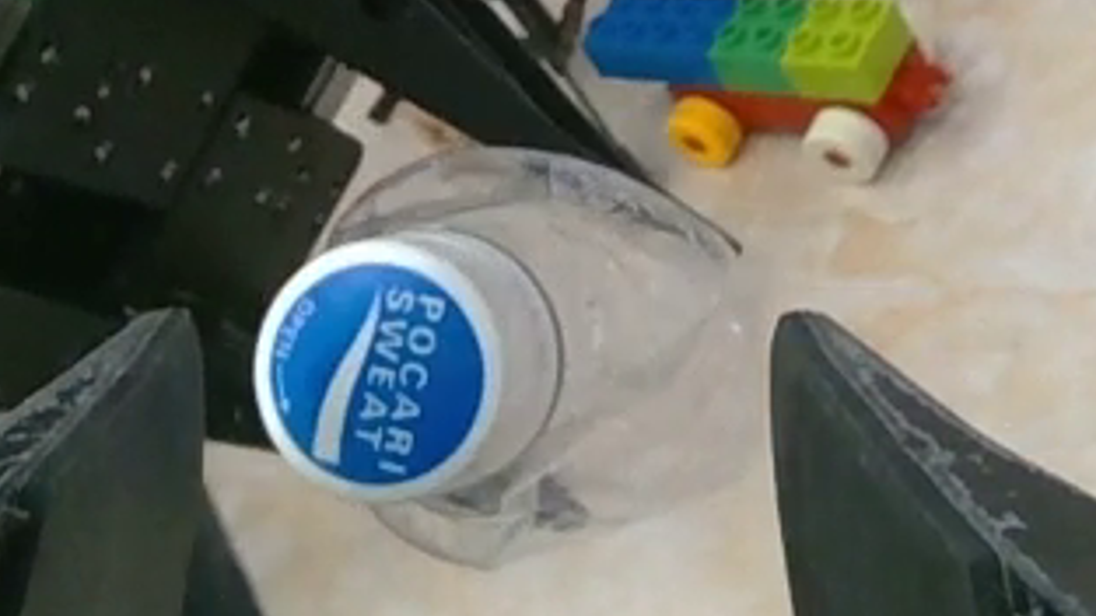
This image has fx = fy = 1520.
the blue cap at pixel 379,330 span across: 0.027 metres
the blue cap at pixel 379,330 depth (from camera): 0.167 metres
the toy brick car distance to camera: 0.523 metres
